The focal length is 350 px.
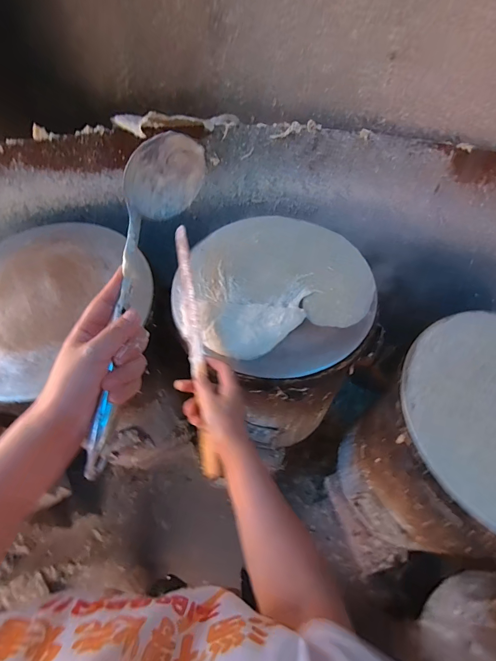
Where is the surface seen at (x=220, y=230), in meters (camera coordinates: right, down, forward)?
(-0.058, -0.213, 0.737)

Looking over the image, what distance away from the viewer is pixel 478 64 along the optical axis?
0.621 meters

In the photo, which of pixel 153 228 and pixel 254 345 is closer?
pixel 254 345

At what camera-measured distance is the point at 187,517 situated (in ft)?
4.206

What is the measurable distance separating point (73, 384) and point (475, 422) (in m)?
0.552

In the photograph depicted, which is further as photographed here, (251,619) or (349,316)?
(349,316)

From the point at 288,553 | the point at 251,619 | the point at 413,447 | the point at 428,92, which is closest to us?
the point at 251,619

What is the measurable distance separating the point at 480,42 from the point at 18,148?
859mm

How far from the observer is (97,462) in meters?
0.303

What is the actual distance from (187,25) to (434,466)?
1043mm

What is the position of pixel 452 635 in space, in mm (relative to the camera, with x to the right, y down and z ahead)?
(403, 602, 682)

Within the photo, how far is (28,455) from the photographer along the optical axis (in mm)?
288

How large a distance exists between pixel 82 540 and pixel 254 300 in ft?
3.810

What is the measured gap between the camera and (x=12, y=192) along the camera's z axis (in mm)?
746

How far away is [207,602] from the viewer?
0.308m

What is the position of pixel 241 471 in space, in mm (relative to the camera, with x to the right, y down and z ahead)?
(-9, 174, 428)

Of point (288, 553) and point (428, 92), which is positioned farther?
point (428, 92)

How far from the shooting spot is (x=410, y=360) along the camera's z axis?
585 mm

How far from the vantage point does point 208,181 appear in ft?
2.622

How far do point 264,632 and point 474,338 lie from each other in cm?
55.6

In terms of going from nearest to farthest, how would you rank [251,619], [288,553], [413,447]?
1. [251,619]
2. [288,553]
3. [413,447]

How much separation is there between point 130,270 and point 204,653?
544 millimetres

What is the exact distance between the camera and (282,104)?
33.44 inches
